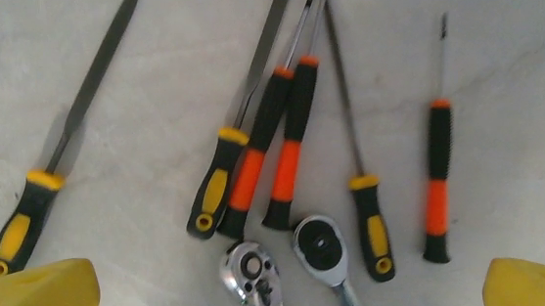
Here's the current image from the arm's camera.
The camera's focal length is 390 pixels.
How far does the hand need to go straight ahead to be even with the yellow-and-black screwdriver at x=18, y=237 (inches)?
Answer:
3.1
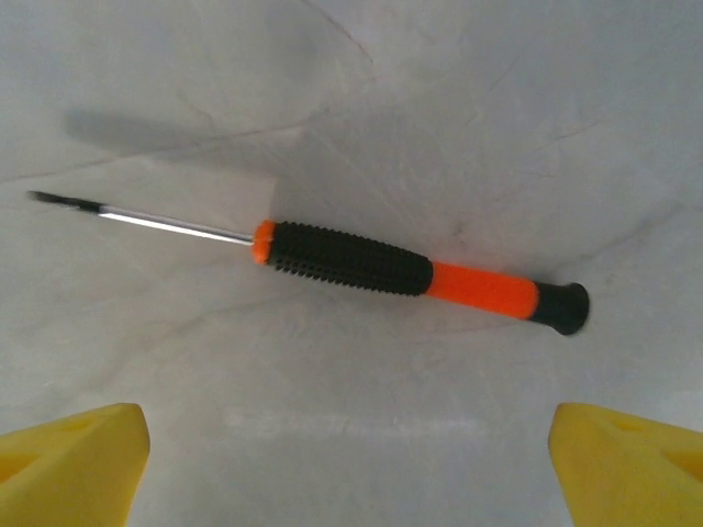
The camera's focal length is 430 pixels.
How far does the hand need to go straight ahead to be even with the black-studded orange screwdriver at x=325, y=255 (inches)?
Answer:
1.2
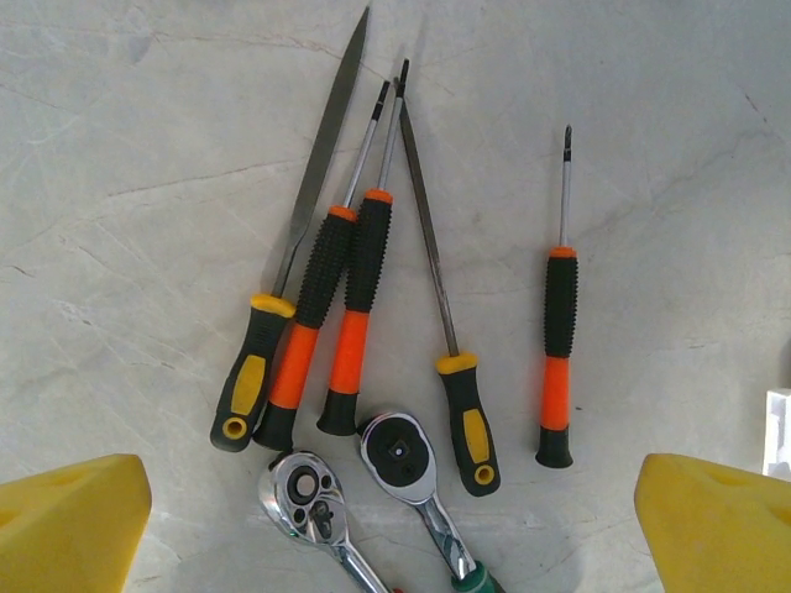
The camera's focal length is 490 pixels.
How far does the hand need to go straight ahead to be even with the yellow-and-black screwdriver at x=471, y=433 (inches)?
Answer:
3.3
